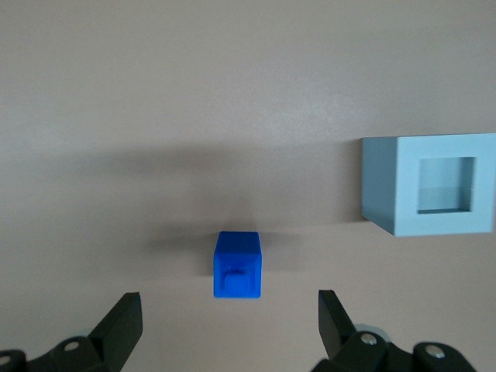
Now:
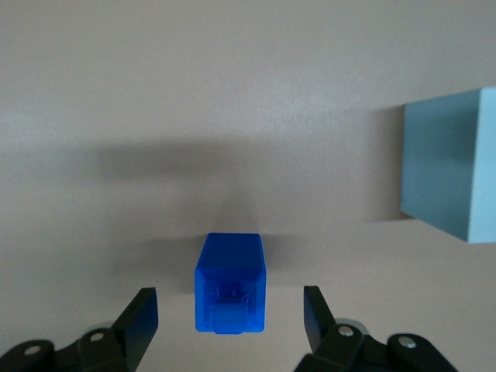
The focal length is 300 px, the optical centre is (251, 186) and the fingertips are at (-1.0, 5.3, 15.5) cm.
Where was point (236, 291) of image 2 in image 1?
[241, 268]
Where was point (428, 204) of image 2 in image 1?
[376, 211]
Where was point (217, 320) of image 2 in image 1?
[229, 287]
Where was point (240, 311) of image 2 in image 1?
[244, 281]
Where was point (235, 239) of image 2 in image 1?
[239, 235]
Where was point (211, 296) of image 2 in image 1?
[225, 271]
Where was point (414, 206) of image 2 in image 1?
[369, 212]
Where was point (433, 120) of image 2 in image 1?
[377, 153]
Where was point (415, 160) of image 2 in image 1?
[369, 179]
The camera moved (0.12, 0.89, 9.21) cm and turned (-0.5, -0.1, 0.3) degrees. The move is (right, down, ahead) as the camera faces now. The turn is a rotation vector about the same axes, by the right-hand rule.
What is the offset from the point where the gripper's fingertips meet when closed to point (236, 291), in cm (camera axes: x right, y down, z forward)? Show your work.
Same point in image 1: (241, 268)
Lens distortion: small
Without the rotation = (241, 268) rotated by (0.5, 0.1, -0.3) degrees = (242, 265)
Disparity in y = 265 - 291 = -26 px
Pixels from centre = 265 - 186 = 79 px
Depth = (focal length * move down - pixels from centre * move ahead) / disparity = (300 * 0.89 - 79 * 9.21) / (-26) = (267 - 727.59) / (-26) = -460.59 / (-26) = 17.7 cm
Right of the camera = (x - centre x) * depth / focal length = (236 - 251) * 17.7 / 300 = -0.9 cm
Down from the camera = (y - centre y) * depth / focal length = (291 - 186) * 17.7 / 300 = 6.2 cm
From the fingertips = (right, down, depth) - fingertips = (-0.9, 6.2, 17.7) - (-1.0, 5.3, 15.5) = (0.1, 0.9, 2.2) cm
Would closing now pinch that exact spot? no
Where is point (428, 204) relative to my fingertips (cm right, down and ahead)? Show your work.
Same point in image 1: (376, 211)
Lens distortion: small
Without the rotation = (376, 211) rotated by (0.5, 0.1, -0.3) degrees = (377, 208)
Disparity in x = 377 - 428 = -51 px
Pixels from centre = 377 - 251 = 126 px
Depth = (focal length * move right - pixels from centre * move ahead) / disparity = (300 * 0.12 - 126 * 9.21) / (-51) = (36 - 1160.46) / (-51) = -1124.46 / (-51) = 22.0 cm
Right of the camera ≈ 13.2 cm
Down from the camera ≈ 1.4 cm
From the fingertips = (right, down, depth) - fingertips = (13.2, 1.4, 22.0) - (-1.0, 5.3, 15.5) = (14.2, -3.9, 6.5) cm
Would closing now pinch that exact spot? no
